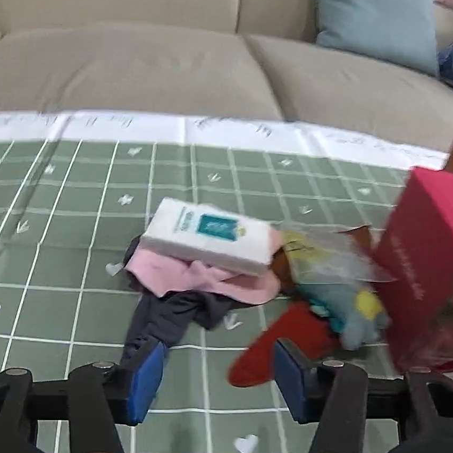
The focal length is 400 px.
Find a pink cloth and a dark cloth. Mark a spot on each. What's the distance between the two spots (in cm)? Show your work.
Pink cloth: pixel (200, 279), depth ≈ 28.9 cm
Dark cloth: pixel (170, 319), depth ≈ 27.5 cm
Difference across the image ≈ 3.4 cm
Depth difference = 28.9 − 27.5 = 1.4 cm
Distance = √(difference across the image² + depth difference²) = √(3.4² + 1.4²) = 3.7 cm
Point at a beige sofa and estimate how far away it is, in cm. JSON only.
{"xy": [136, 64], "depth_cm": 67.2}
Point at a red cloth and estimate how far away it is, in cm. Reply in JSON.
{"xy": [300, 326], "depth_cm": 27.4}
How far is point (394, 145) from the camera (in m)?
0.579
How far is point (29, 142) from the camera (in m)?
0.445
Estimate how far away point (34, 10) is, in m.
0.931
